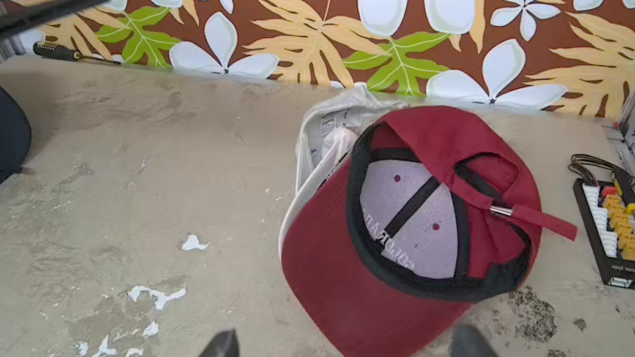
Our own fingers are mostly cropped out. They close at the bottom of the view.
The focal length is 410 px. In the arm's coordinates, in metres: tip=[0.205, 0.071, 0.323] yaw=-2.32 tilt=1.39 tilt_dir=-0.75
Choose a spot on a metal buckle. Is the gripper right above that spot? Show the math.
Metal buckle: pixel (500, 211)
Spot straight below the gripper: below the image
Offset right in the image ≈ 0.151 m
Offset up in the image ≈ 0.231 m
Image right, in the arm's axes = (cos(yaw), sin(yaw)) = (cos(-2.32), sin(-2.32)) = (-0.681, -0.732)
Image up, in the arm's axes = (-sin(yaw), cos(yaw)) = (0.732, -0.681)
Move = offset right * image right + offset up * image up = 0.151 * (-0.681, -0.732) + 0.231 * (0.732, -0.681) = (0.066, -0.268) m
New position = tip + move = (0.205, 0.071) + (0.066, -0.268) = (0.271, -0.197) m
Distance to move = sqrt(0.066^2 + (-0.268)^2) = 0.276 m
Lined up (within 0.02 m)? 0.276 >= 0.02, so no
